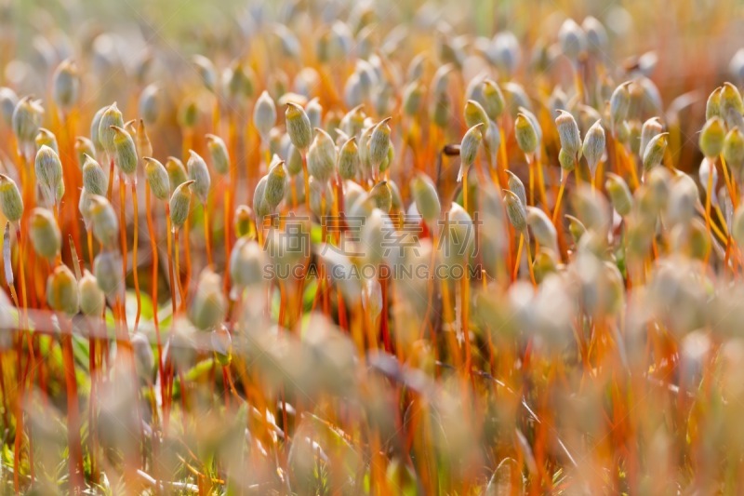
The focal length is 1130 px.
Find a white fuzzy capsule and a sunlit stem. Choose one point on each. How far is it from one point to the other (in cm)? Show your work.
White fuzzy capsule: at (207, 301), depth ≈ 13.4 cm
Sunlit stem: at (134, 254), depth ≈ 16.2 cm
Offset across the image ≈ 1.6 cm
Depth offset = 16.2 - 13.4 = 2.8 cm
Total distance = √(offset across the image² + depth offset²) = √(1.6² + 2.8²) = 3.2 cm
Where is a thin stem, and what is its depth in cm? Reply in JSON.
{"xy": [154, 287], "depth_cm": 16.5}
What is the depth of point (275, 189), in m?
0.155
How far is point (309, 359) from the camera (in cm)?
12.5
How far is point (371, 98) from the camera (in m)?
0.204
